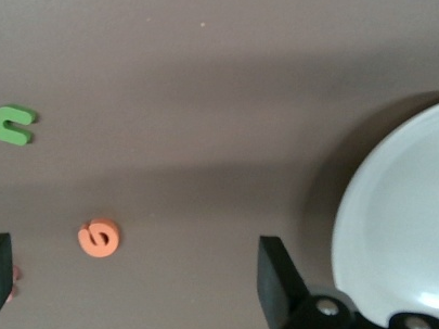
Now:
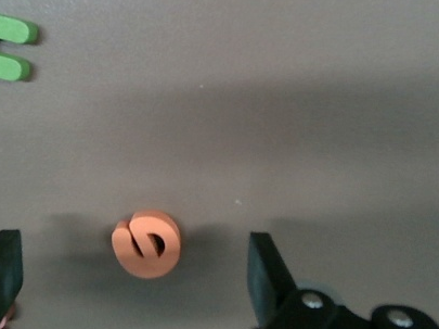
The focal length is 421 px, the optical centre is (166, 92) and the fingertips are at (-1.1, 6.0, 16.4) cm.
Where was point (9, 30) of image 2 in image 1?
[19, 117]
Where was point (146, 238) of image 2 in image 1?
[98, 235]
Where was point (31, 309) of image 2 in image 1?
[29, 274]
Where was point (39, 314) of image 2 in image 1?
[34, 276]
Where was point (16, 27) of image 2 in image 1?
[24, 116]
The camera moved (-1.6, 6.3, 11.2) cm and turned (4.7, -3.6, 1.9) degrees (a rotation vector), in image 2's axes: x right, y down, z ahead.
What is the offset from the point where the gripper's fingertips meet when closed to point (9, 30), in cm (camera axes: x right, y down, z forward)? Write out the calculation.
Same point in image 1: (19, 117)
Lens distortion: small
Corrected for the turn = (19, 117) rotated by (-4.7, 3.6, -1.9) degrees = (48, 155)
Parallax in y = 155 − 30 = 125 px
Pixels from centre = 155 − 92 = 63 px
Depth = (focal length × move down − pixels from centre × move ahead) / parallax = (421 × 6.3 − 63 × 11.2) / 125 = (2652.3 − 705.6) / 125 = 1946.7 / 125 = 15.6 cm
Right of the camera = (x − centre x) × depth / focal length = (9 − 166) × 15.6 / 421 = -5.8 cm
Down from the camera = (y − centre y) × depth / focal length = (30 − 92) × 15.6 / 421 = -2.3 cm
From the fingertips = (right, down, depth) − fingertips = (-5.8, -2.3, 15.6) − (-1.1, 6.0, 16.4) = (-4.7, -8.3, -0.8) cm
Between the fingers? no
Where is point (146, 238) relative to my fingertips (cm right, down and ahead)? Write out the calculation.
Same point in image 1: (98, 235)
Lens distortion: small
Corrected for the turn = (98, 235) rotated by (-4.7, 3.6, -1.9) degrees = (129, 275)
Parallax in y = 275 − 238 = 37 px
Pixels from centre = 275 − 92 = 183 px
Depth = (focal length × move down − pixels from centre × move ahead) / parallax = (421 × 6.3 − 183 × 11.2) / 37 = (2652.3 − 2049.6) / 37 = 602.7 / 37 = 16.3 cm
Right of the camera = (x − centre x) × depth / focal length = (146 − 166) × 16.3 / 421 = -0.8 cm
Down from the camera = (y − centre y) × depth / focal length = (238 − 92) × 16.3 / 421 = 5.7 cm
From the fingertips = (right, down, depth) − fingertips = (-0.8, 5.7, 16.3) − (-1.1, 6.0, 16.4) = (0.3, -0.3, -0.1) cm
Between the fingers? yes
